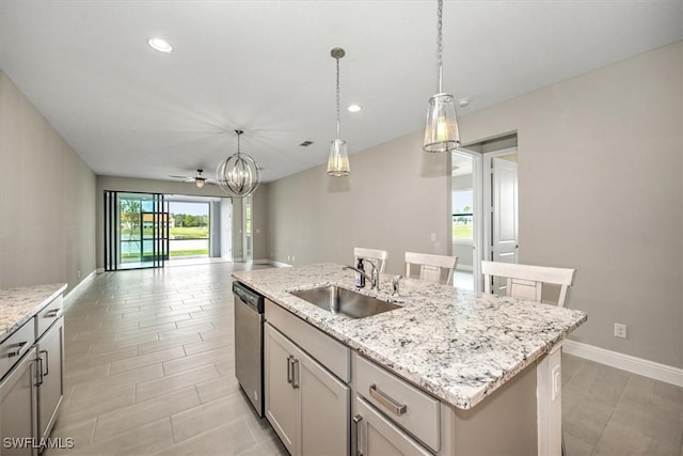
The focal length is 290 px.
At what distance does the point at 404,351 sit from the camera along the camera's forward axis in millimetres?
949

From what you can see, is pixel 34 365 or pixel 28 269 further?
pixel 28 269

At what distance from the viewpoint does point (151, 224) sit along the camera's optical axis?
29.9 feet

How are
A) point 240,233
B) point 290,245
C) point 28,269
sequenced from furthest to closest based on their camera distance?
point 240,233 > point 290,245 > point 28,269

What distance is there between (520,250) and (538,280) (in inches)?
68.2

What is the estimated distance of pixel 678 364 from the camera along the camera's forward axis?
7.47 ft

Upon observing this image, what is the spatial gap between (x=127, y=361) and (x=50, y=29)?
2.78m

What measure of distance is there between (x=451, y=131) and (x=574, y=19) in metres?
1.40

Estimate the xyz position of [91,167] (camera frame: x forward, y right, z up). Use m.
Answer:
(6.64, -5.78, 1.41)

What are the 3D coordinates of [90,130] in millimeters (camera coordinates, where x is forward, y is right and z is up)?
(4168, -3646, 1409)

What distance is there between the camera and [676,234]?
2.26 meters

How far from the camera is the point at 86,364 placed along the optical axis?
2.69 metres

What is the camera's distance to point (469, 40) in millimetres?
2201

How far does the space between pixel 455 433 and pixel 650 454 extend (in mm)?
1845

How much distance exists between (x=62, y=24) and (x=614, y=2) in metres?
3.65

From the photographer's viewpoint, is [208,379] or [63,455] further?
[208,379]

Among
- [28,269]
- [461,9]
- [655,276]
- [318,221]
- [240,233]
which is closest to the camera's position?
[461,9]

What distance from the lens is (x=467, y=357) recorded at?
3.01ft

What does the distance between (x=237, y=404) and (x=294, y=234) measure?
6.08 metres

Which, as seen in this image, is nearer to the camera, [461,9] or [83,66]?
[461,9]

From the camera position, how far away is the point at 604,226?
2.60 metres

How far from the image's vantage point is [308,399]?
138 cm

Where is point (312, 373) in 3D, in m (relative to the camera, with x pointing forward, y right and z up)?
(1.35, -0.14, -0.68)
